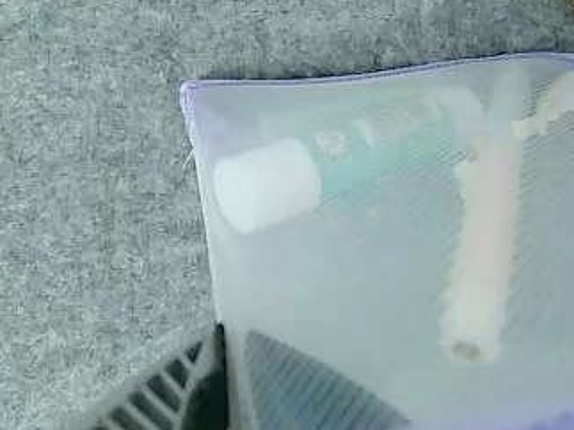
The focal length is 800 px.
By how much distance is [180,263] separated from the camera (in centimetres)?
26.7

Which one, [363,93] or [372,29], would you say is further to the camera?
[372,29]

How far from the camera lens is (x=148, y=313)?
0.266 metres

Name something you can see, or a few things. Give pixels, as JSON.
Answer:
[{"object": "pale stick", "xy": [487, 240]}, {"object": "white-capped tube", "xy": [340, 150]}]

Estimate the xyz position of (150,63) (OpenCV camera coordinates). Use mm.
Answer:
(-46, -52, 274)

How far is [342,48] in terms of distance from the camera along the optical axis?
0.886 ft

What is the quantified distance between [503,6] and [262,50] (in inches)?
3.23

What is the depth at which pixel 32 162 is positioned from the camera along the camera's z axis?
273mm

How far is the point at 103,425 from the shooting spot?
4.22 inches

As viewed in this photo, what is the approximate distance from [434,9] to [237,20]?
0.218 feet

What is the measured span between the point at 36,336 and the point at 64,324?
0.034ft

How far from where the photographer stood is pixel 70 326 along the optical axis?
26.8 cm

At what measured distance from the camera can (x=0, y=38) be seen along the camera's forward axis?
27.7 centimetres

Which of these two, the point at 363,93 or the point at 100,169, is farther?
the point at 100,169

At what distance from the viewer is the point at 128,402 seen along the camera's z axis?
0.370 feet

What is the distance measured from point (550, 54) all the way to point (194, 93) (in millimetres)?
115

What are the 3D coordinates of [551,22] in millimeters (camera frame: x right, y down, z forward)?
(88, -64, 267)
